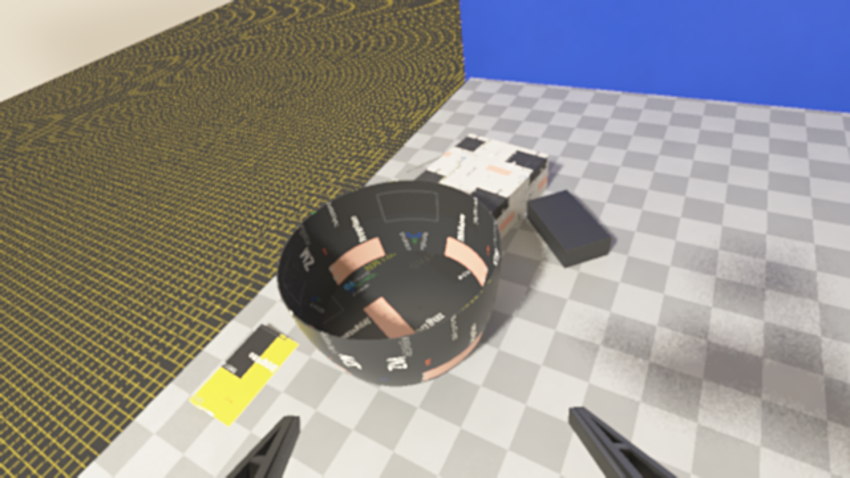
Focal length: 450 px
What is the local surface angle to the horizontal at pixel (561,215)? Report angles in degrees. approx. 0 deg
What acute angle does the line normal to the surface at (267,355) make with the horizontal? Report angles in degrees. approx. 81 deg
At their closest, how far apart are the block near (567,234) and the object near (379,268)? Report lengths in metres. approx. 0.087 m
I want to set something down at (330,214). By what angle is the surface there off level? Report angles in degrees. approx. 87 deg
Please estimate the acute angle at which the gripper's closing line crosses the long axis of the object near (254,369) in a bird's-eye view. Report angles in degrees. approx. 58 deg
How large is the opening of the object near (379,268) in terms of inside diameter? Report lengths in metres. approx. 0.208 m
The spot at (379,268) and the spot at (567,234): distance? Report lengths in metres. approx. 0.221 m
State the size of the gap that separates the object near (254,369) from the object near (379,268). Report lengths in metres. approx. 0.029 m
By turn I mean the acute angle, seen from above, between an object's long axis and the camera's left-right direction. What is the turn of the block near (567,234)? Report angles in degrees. approx. 74 deg
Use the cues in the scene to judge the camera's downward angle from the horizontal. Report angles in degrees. approx. 42 deg
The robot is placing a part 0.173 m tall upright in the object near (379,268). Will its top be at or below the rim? no
